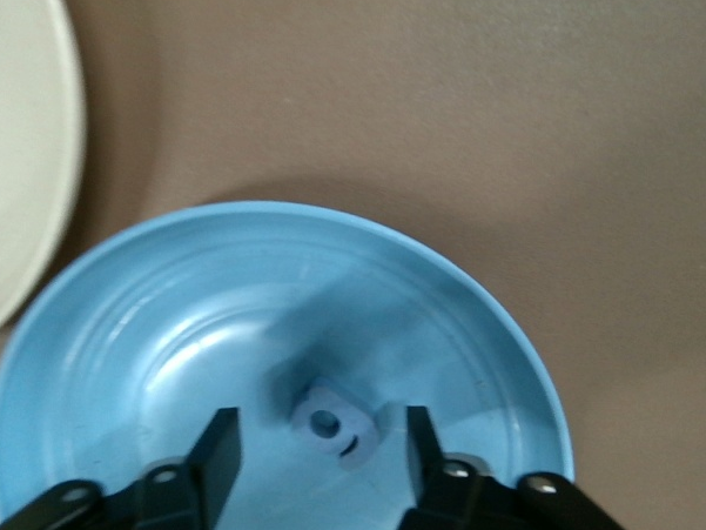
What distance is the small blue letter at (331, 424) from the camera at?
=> 0.167m
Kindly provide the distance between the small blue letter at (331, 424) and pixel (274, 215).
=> 0.081m
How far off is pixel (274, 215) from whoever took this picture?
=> 0.138m
